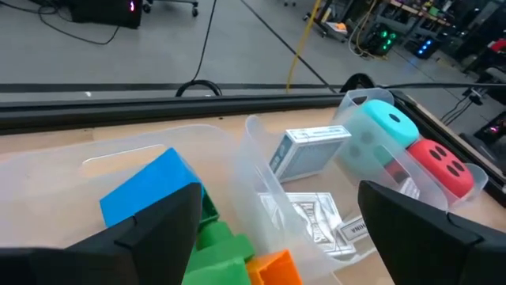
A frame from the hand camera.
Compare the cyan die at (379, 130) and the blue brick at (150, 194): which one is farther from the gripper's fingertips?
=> the cyan die
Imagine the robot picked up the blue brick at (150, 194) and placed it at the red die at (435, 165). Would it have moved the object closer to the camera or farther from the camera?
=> farther
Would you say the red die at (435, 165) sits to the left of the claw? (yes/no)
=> no
